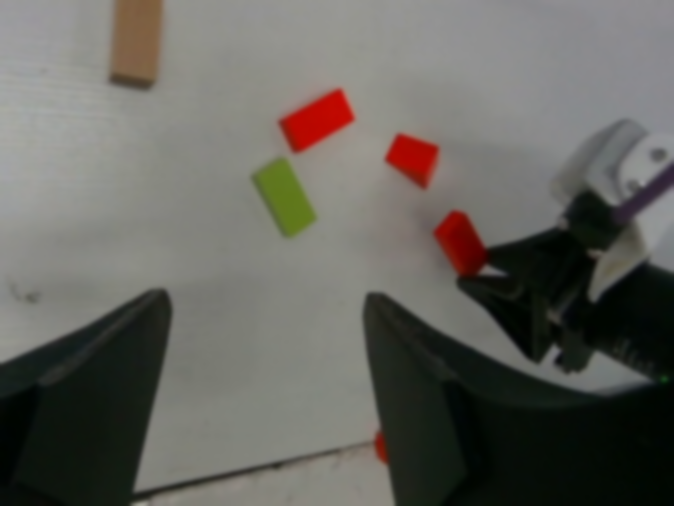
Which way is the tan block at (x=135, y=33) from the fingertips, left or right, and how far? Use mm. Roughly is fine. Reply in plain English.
The lateral offset of the tan block at (x=135, y=33) from the gripper fingertips is 78 millimeters to the left.
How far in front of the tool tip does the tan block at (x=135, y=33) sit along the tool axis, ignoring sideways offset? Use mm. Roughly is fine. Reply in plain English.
Only counting the approach direction, the tan block at (x=135, y=33) is forward of the fingertip plane by 173 millimeters.
